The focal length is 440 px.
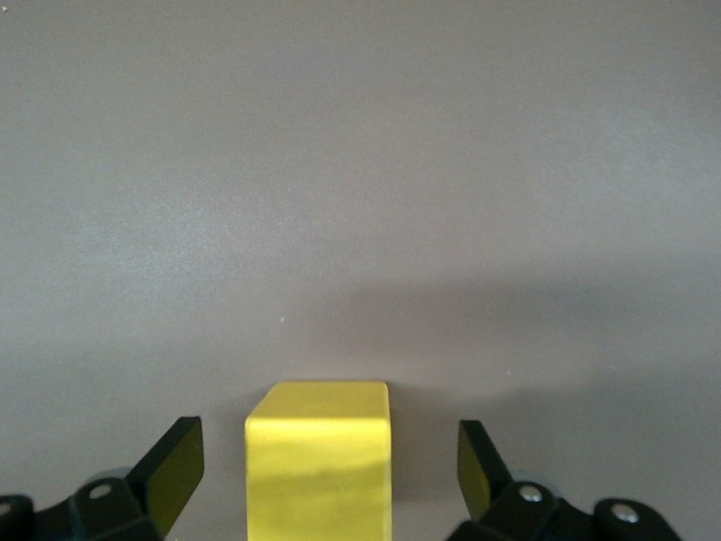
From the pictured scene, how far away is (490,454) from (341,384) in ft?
0.256

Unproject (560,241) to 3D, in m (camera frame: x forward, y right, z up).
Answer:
(0.189, 0.086, 0.013)

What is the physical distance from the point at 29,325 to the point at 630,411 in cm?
27.1

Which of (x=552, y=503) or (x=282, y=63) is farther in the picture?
(x=282, y=63)

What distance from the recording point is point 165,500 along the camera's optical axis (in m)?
0.121

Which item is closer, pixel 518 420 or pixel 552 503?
pixel 552 503

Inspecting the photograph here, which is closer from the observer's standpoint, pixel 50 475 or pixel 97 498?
pixel 97 498

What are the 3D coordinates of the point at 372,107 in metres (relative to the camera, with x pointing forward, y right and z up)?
(0.191, 0.004, 0.072)

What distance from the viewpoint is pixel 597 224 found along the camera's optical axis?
18.8 cm

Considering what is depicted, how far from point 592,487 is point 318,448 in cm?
12.9

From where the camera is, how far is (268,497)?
14.5cm

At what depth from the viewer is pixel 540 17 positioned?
0.616ft

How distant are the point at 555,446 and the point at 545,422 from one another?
0.039 feet

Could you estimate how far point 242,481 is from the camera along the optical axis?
195mm

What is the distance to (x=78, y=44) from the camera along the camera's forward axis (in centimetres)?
19.5

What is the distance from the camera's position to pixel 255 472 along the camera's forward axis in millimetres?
146

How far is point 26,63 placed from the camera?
19.6 centimetres

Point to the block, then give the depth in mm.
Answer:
[318, 462], 145 mm
